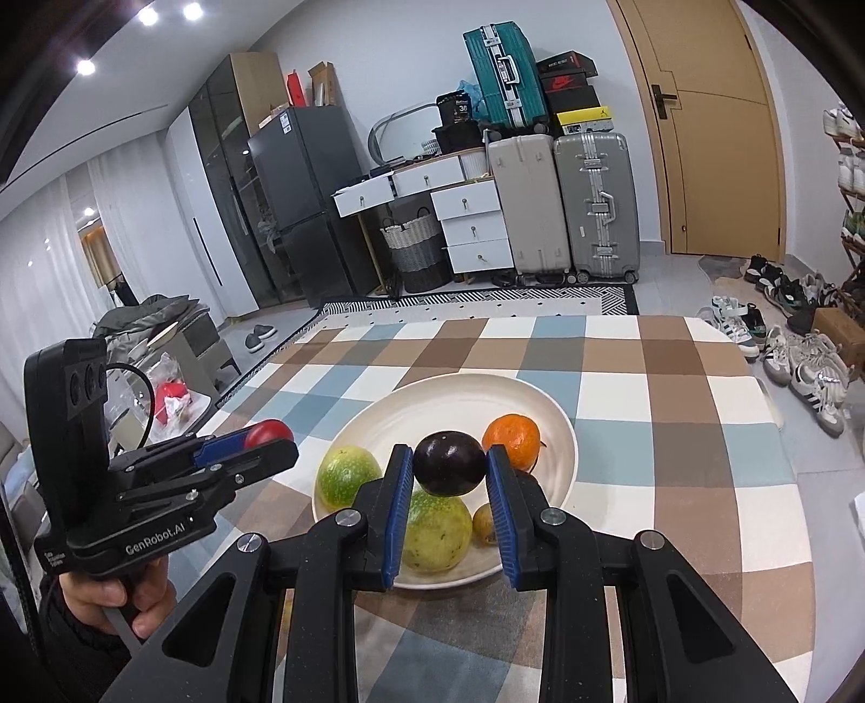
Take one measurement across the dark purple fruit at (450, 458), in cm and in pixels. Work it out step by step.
Real size ≈ 2.7 cm
Edge pixels: (450, 430), (450, 497)
Apparent size = 497 - 430 = 67 px
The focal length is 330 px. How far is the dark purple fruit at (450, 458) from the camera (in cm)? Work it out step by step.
Depth = focal length × real size / apparent size = 330 × 2.7 / 67 = 13.3 cm
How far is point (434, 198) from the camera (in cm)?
199.1
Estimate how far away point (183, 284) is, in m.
3.179
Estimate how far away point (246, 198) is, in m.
2.656
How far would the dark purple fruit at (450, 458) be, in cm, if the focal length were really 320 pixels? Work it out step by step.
Depth = focal length × real size / apparent size = 320 × 2.7 / 67 = 12.9 cm
